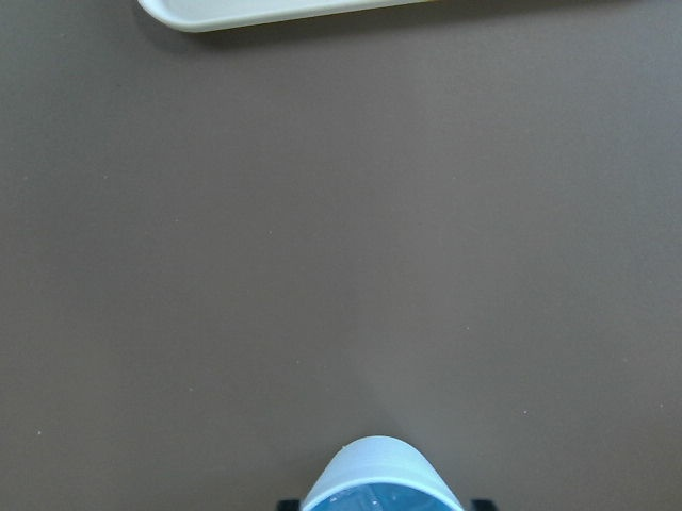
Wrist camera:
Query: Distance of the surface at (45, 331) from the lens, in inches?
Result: 10.1 in
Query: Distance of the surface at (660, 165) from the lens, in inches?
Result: 9.6 in
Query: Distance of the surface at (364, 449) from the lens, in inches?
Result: 8.4 in
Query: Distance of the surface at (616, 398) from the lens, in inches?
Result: 9.4 in
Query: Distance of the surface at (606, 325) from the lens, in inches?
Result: 9.5 in
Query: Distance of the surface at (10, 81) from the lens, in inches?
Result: 10.5 in
